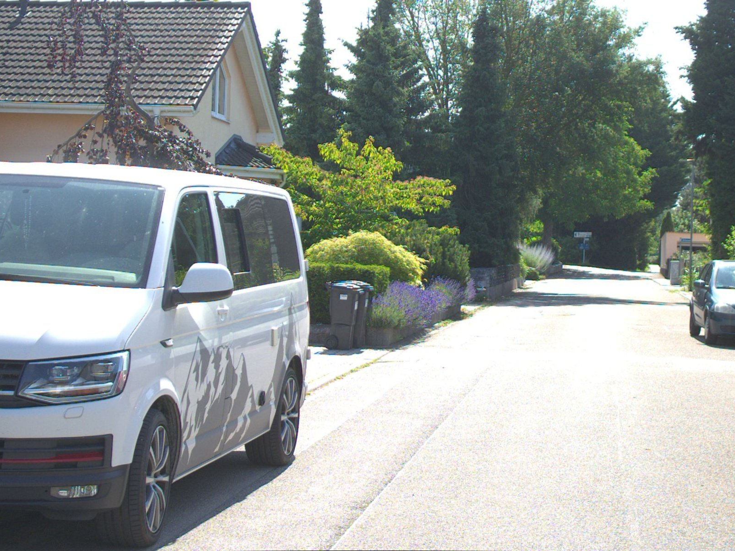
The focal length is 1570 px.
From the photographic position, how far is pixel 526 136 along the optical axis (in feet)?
163

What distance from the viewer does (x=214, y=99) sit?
3266 centimetres

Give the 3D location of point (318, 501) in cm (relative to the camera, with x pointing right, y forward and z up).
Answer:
(-28, 891, -127)

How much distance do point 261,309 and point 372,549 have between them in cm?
220

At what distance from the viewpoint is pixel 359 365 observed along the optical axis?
754 inches

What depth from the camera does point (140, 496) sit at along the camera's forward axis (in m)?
7.39

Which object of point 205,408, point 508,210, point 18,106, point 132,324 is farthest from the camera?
point 508,210

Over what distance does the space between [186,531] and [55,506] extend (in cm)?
108

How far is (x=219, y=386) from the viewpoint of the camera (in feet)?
28.2

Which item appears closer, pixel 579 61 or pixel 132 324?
pixel 132 324

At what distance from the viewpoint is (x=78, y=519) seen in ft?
26.9

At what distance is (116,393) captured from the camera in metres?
7.21

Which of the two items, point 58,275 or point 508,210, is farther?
point 508,210

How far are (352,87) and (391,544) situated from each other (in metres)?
39.5

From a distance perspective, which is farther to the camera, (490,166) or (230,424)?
(490,166)

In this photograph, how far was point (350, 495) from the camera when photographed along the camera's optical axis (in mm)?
9182

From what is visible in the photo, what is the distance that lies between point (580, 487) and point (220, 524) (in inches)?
97.9

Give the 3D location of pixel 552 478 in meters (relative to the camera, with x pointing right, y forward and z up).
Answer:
(1.18, 10.06, -1.29)

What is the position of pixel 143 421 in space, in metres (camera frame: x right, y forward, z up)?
(-1.04, 7.31, -0.67)

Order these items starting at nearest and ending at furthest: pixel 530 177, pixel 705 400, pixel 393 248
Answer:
pixel 705 400 → pixel 393 248 → pixel 530 177

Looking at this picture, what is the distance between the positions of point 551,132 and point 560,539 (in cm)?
4386

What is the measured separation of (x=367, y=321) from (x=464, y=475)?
40.7 ft

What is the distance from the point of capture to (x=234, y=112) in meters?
35.2
